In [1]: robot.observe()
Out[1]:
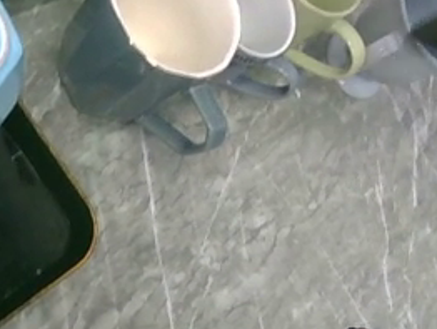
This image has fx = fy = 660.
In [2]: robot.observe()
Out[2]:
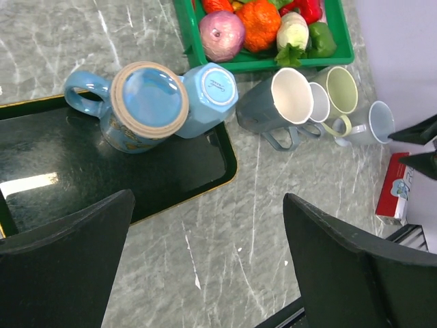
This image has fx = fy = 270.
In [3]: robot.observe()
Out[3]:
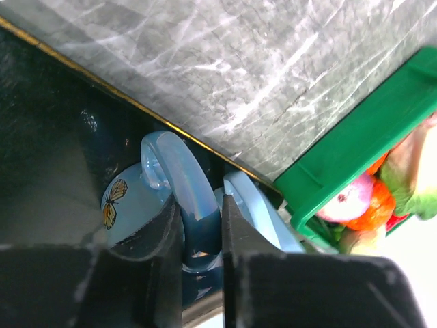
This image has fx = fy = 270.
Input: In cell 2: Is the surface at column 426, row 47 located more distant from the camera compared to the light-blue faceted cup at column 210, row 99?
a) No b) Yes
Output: b
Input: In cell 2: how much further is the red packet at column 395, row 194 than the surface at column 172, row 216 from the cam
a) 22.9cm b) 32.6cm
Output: a
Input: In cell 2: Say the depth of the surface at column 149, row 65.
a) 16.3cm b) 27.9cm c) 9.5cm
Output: b
